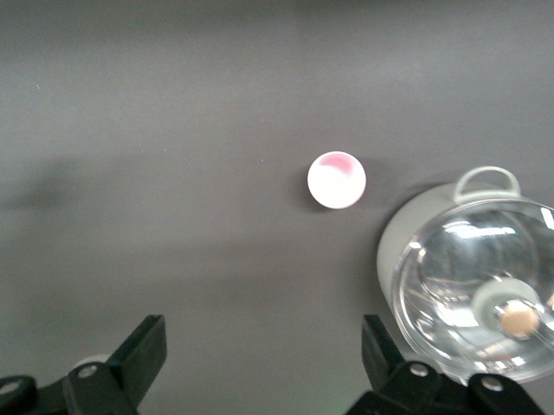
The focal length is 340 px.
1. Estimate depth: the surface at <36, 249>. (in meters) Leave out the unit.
0.62
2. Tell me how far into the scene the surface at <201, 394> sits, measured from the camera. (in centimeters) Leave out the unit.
64
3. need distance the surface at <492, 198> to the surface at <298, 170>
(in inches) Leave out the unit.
10
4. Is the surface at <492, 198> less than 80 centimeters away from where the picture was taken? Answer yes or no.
Yes.
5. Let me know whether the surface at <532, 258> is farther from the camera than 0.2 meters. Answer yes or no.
Yes.
